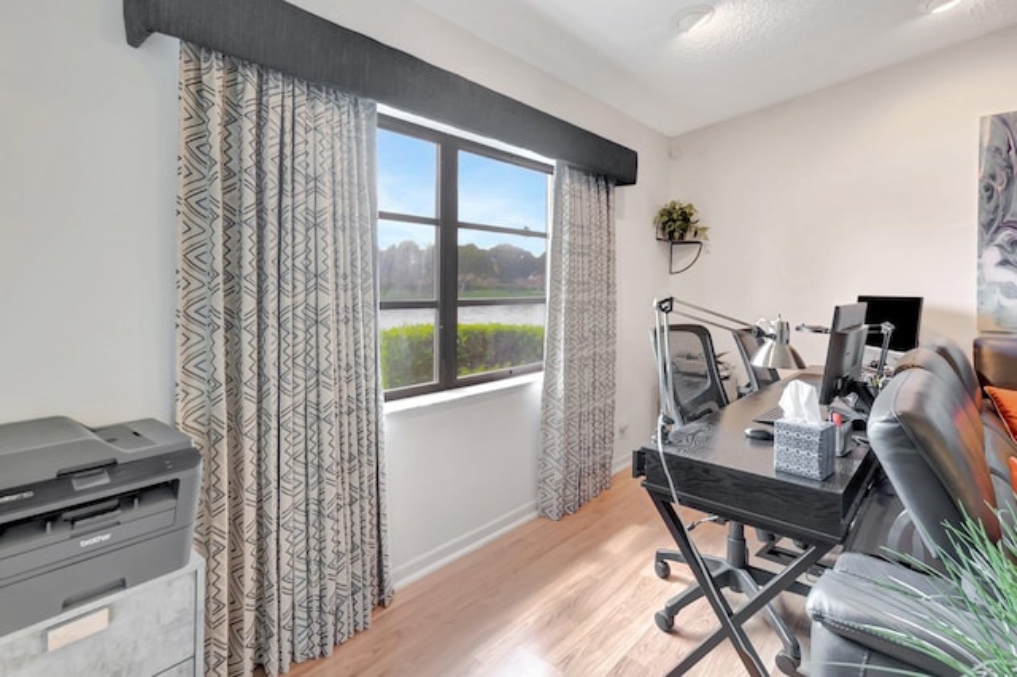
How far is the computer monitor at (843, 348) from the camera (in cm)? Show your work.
Endpoints: (846, 304), (829, 405)
Physical size ≈ 35.5 cm
Size in pixels = sqrt((846 - 829)^2 + (405 - 304)^2) = 102 px
Focal length ≈ 510 px
Distance from the camera = focal length * physical size / size in pixels = 510 * 35.5 / 102 = 177.5 cm
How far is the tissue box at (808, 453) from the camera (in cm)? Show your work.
Endpoints: (806, 422), (806, 479)
Physical size ≈ 15.7 cm
Size in pixels = 479 - 422 = 57 px
Distance from the camera = focal length * physical size / size in pixels = 510 * 15.7 / 57 = 140.5 cm
